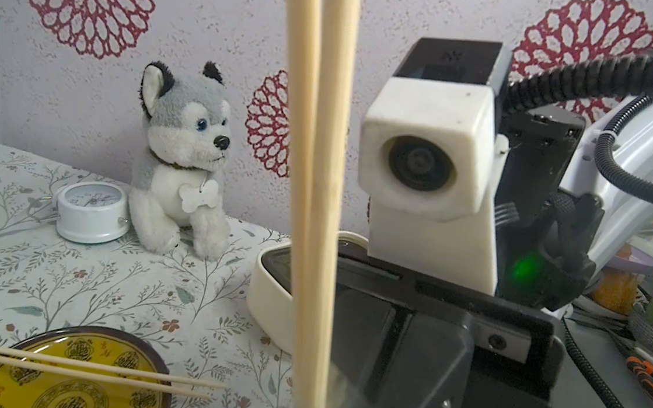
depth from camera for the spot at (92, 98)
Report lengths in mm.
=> Approx. 649 millimeters.
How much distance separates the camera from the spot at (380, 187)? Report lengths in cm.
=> Approx. 11.7 centimeters.
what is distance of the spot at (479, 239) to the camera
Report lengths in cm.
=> Approx. 13.1 centimeters.
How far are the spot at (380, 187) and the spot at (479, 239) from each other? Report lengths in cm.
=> Approx. 4.0 centimeters.
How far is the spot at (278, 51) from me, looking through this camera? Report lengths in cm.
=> Approx. 59.9 centimeters.
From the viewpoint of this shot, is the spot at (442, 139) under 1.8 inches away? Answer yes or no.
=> No.
